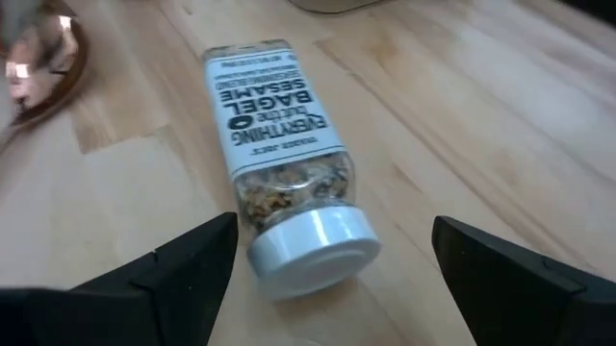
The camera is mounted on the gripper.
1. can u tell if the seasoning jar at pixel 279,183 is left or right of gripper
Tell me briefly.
Left, no doubt.
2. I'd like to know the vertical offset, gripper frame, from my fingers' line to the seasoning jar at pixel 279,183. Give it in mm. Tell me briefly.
18 mm up in the wrist view.
